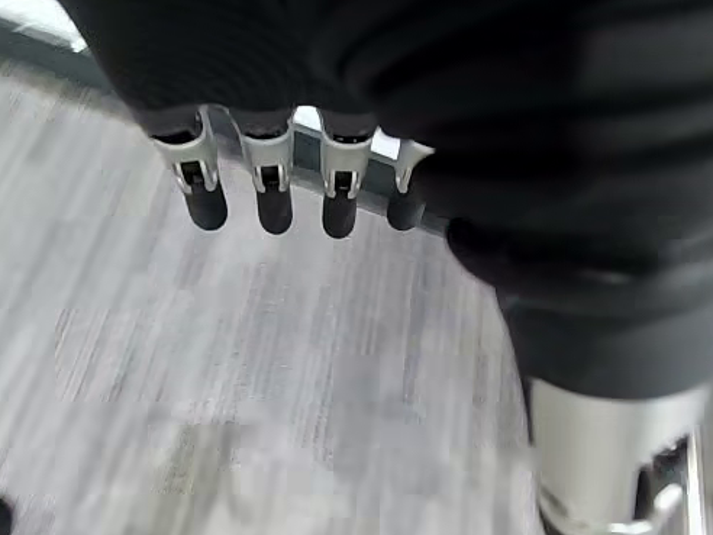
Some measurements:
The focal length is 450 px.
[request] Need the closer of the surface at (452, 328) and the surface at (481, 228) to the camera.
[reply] the surface at (481, 228)
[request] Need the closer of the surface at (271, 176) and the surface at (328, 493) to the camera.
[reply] the surface at (271, 176)
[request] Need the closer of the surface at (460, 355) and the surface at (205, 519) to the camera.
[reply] the surface at (205, 519)
